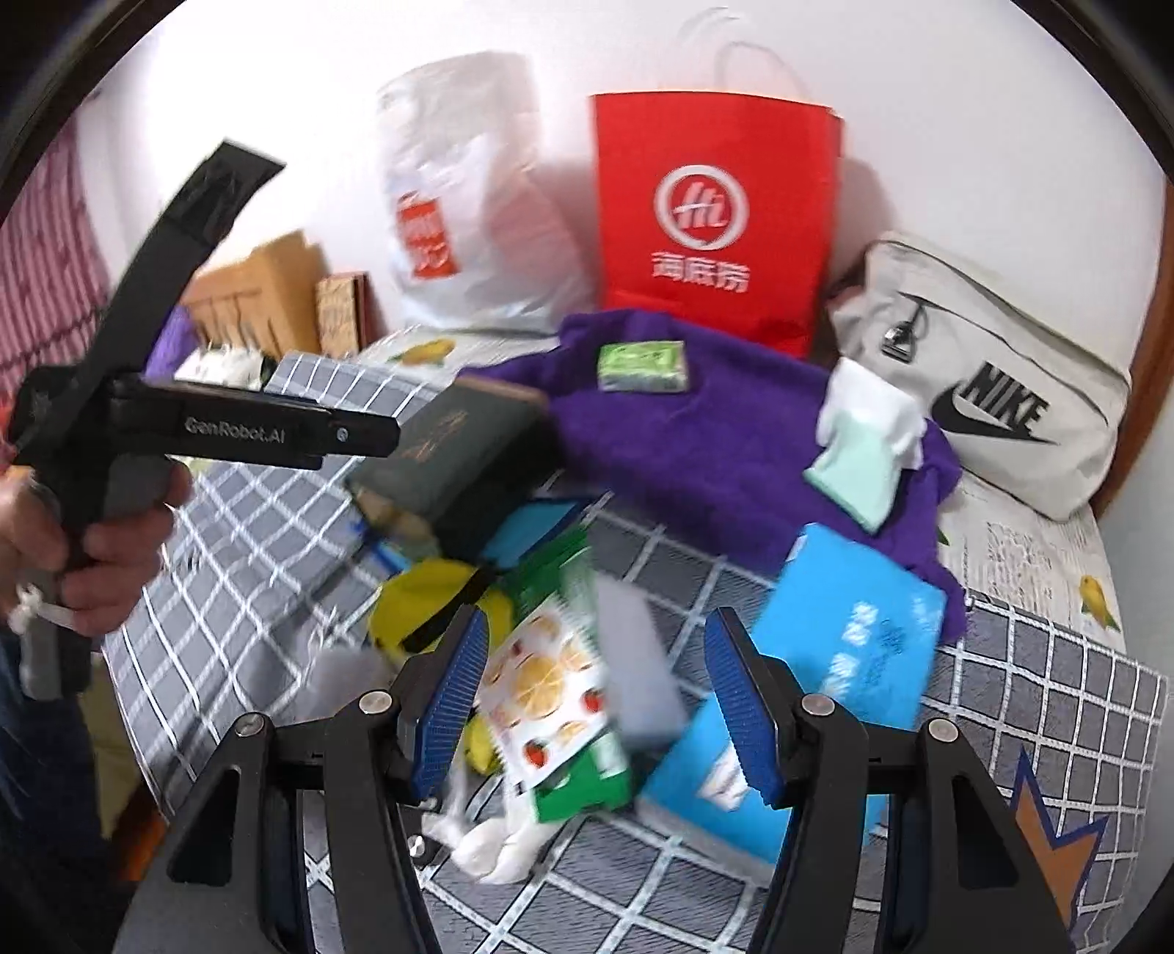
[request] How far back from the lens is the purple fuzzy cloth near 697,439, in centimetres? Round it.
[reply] 34 cm
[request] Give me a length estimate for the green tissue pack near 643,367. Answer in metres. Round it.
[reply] 0.08 m
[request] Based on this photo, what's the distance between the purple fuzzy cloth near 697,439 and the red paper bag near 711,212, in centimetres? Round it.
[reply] 22 cm
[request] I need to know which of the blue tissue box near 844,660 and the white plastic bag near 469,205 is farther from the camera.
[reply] The white plastic bag
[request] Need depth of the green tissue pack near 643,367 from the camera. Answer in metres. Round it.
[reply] 0.38 m
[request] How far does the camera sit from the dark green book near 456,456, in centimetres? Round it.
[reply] 25 cm
